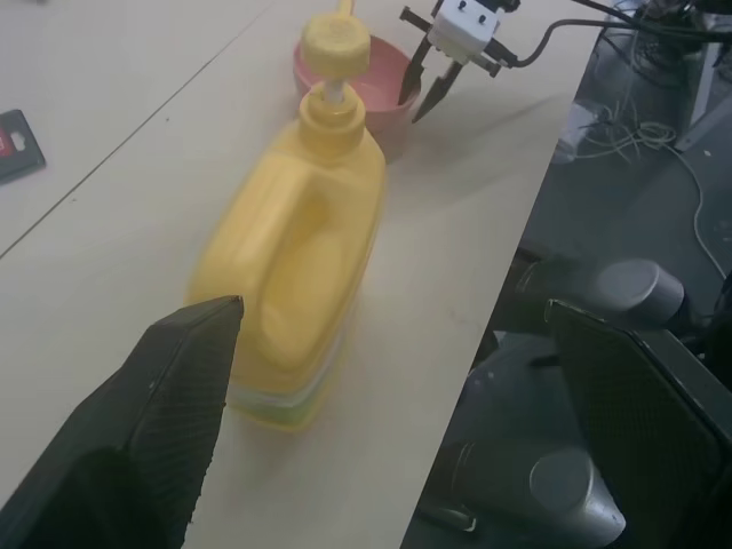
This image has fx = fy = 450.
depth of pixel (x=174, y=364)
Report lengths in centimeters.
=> 7 cm
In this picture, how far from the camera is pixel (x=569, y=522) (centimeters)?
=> 39 cm
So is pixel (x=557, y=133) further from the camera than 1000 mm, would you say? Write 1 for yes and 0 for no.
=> 0
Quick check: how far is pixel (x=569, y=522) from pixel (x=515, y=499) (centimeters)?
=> 6 cm
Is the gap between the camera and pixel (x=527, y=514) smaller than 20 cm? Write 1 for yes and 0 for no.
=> 0
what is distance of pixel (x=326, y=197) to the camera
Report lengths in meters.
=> 0.20 m
